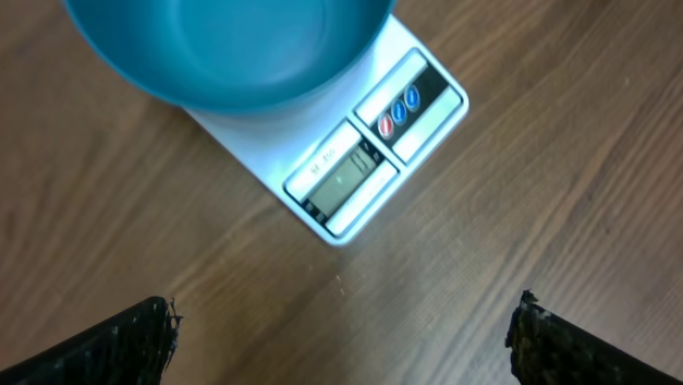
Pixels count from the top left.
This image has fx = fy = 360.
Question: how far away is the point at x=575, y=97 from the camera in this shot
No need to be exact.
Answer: 11 inches

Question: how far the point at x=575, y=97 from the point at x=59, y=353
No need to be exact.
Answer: 14 inches

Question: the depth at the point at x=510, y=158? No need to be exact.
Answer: 11 inches

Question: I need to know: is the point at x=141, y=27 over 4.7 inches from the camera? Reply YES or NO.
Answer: YES

